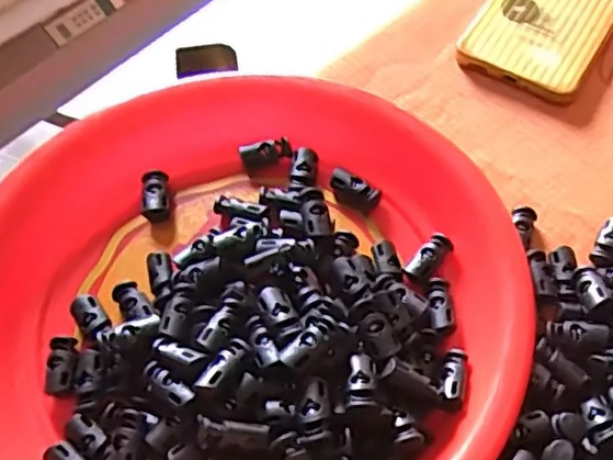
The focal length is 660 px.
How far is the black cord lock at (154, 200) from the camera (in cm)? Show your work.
Edge pixels: (156, 170), (156, 223)
Real size ≈ 2.8 cm
Apparent size = 223 - 170 = 53 px
Distance from the camera = focal length · real size / apparent size = 660 · 2.8 / 53 = 34.9 cm
